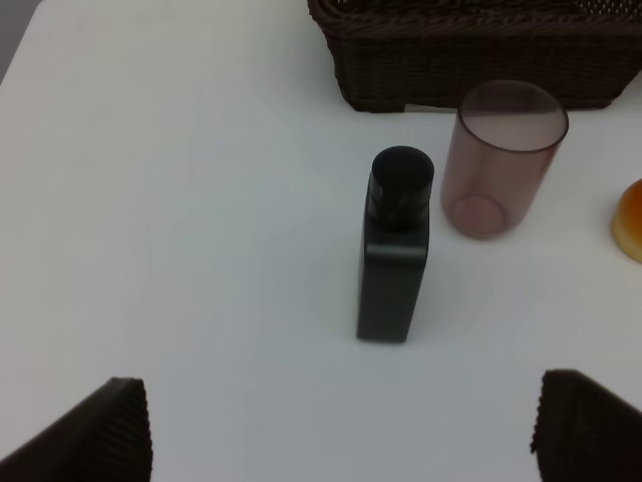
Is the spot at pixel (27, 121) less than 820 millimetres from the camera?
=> yes
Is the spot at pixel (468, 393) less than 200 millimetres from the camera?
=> no
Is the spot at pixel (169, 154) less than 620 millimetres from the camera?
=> yes
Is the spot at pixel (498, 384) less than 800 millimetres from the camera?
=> yes
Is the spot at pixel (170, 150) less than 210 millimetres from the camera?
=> no
